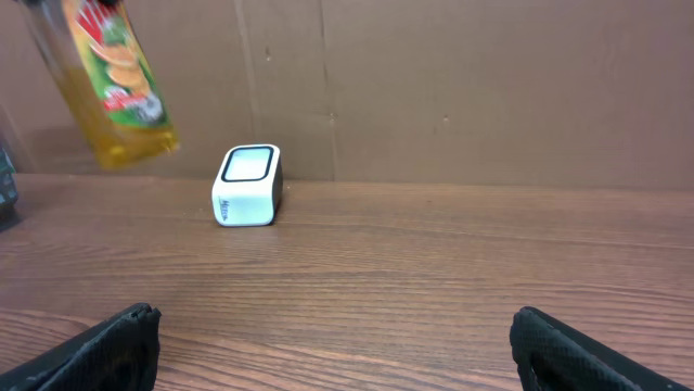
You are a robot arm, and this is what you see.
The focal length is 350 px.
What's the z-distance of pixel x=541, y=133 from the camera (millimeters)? 548 mm
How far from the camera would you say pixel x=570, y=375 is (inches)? 2.8 in
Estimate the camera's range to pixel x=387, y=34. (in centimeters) 53.7 cm
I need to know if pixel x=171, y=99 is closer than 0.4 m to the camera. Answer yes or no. no
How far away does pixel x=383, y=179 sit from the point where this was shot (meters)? 0.639 m
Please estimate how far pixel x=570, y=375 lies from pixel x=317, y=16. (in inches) 22.8 in
